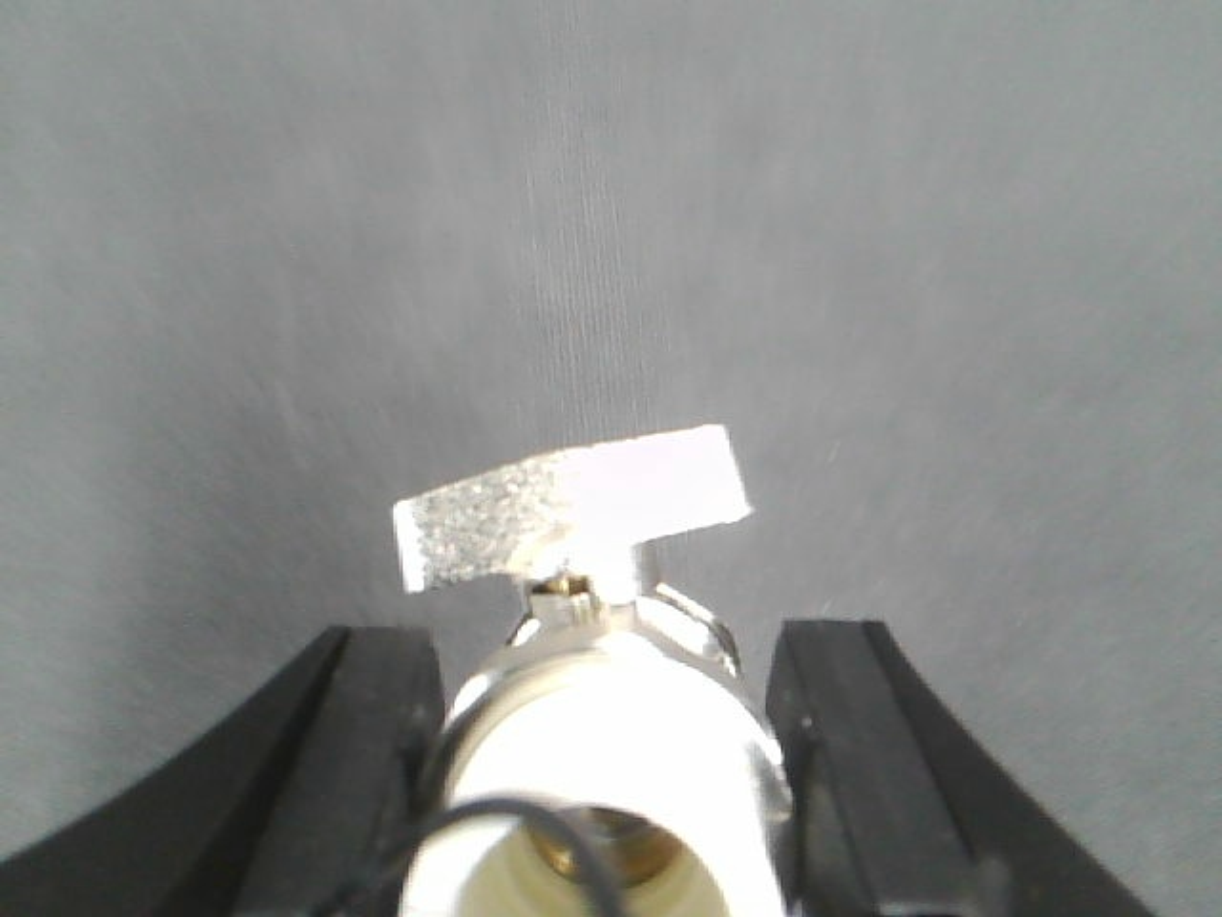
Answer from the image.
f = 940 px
**Question:** In this photo, which way must the flat silver handle travel vertically to reach the conveyor: up or down?
**Answer:** Up

**Question:** Would a robot that picked up the conveyor and carried it to the flat silver handle need to move it farther from the camera or closer to the camera?
**Answer:** Closer

**Question:** Is a finger opening of 3 cm wide enough for the flat silver handle? Write 1 for yes and 0 for no.
**Answer:** 1

